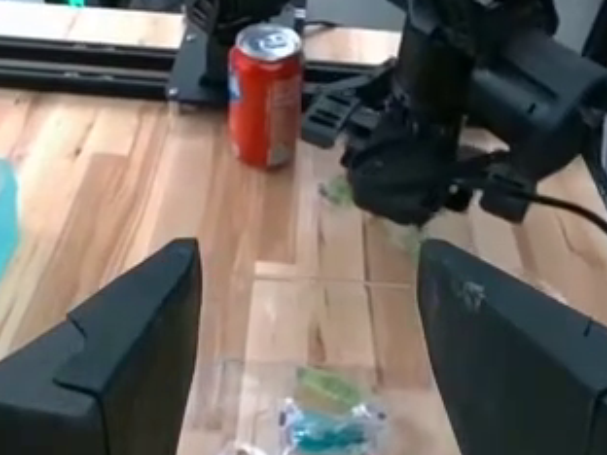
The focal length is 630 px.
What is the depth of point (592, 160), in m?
0.624
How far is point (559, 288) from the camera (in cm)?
50.6
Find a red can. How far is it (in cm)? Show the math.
Location: (265, 53)
Opposite edges: (263, 166), (267, 24)
Size in the image = √((267 - 263)² + (166 - 24)²) = 142 px
True size ≈ 13.0 cm
Depth = focal length · true size / size in the image = 630 · 13.0 / 142 = 57.7 cm
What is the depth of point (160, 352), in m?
0.076
